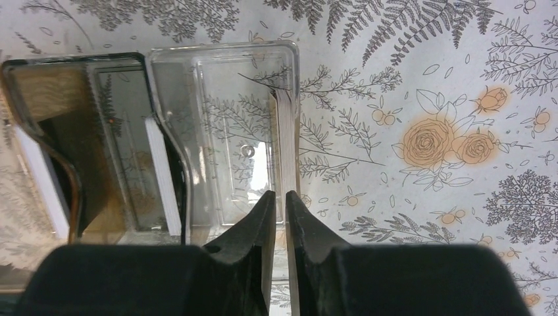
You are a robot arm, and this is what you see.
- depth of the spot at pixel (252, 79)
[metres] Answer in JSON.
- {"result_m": 0.215}
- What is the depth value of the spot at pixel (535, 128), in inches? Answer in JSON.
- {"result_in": 8.8}
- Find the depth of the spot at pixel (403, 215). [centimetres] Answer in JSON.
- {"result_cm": 25.5}
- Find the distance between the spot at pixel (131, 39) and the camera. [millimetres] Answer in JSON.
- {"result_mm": 207}
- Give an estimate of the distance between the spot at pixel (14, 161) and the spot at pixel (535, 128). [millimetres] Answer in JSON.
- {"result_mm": 435}
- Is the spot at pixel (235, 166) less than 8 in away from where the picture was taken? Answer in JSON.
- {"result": false}
